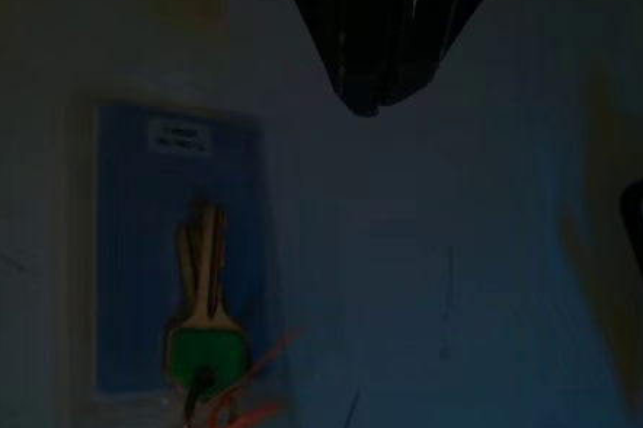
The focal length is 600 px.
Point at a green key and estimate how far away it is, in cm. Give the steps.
Location: (208, 342)
Opposite edges: (207, 205), (207, 398)
Size in the image = 398 - 205 = 193 px
Actual size ~ 5.4 cm
Depth = focal length * actual size / size in the image = 600 * 5.4 / 193 = 16.8 cm
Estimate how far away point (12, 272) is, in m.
0.151
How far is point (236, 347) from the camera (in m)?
0.160
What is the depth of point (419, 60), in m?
0.086
